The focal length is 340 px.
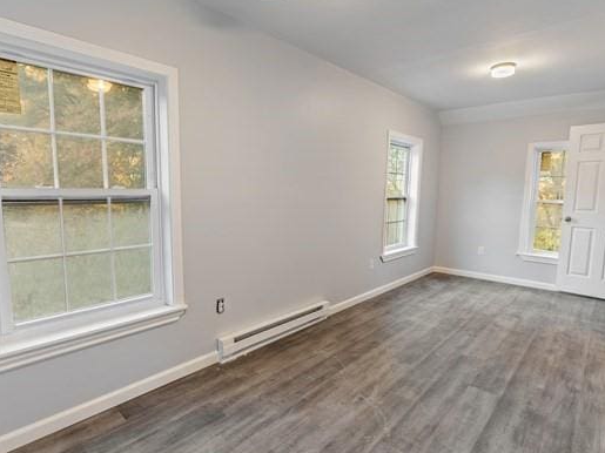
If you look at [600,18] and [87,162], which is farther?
[600,18]

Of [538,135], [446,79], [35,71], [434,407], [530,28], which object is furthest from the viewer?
[538,135]

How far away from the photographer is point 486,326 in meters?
3.26

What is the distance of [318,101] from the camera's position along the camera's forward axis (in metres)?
3.08

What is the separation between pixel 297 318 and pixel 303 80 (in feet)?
6.87

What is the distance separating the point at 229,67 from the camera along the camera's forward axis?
234 cm

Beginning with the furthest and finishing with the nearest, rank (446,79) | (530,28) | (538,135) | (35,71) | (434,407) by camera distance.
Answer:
(538,135) → (446,79) → (530,28) → (434,407) → (35,71)

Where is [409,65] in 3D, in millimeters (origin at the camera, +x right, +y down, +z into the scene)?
(1008, -1527, 3180)

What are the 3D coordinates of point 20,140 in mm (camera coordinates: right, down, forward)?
(-1391, -427, 1638)

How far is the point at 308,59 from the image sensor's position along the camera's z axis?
2918mm

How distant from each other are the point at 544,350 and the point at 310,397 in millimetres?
2059

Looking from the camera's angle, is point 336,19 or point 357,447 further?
point 336,19

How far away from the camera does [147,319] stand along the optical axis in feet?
6.66

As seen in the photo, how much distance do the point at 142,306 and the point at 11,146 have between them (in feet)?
3.65

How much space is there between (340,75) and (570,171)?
313 cm

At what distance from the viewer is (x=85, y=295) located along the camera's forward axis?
1.92 m

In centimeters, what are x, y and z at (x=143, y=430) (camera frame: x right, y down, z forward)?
(-84, 108, 178)

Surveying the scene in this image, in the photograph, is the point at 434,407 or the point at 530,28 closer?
the point at 434,407

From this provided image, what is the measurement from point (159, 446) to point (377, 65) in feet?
11.0

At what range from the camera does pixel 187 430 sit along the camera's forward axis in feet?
5.86

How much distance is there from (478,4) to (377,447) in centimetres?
264

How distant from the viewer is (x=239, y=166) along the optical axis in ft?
8.11

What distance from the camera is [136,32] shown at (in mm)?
1879
